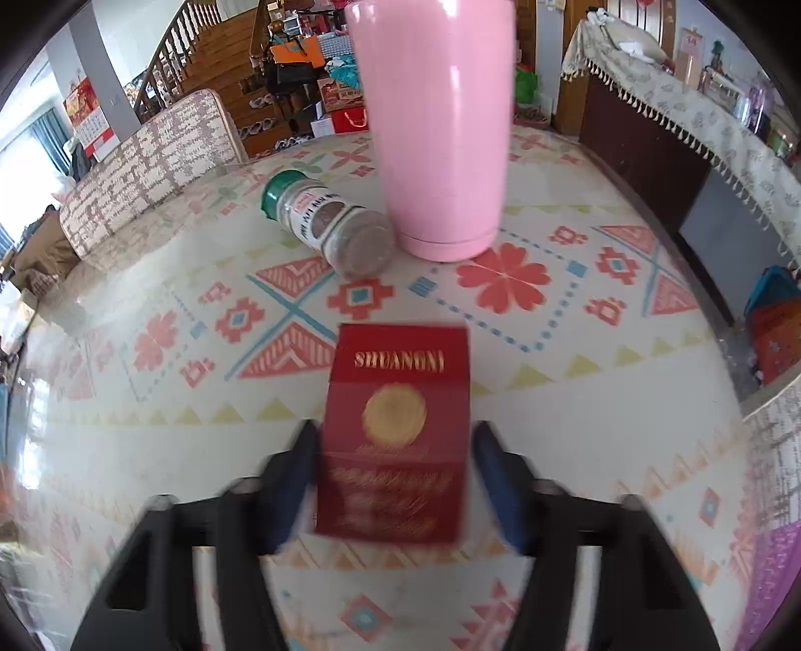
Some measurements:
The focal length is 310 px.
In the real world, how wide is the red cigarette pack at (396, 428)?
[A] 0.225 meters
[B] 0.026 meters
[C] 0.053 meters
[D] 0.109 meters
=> [C]
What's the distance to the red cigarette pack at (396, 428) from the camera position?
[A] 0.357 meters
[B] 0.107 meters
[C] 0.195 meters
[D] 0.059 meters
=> [B]
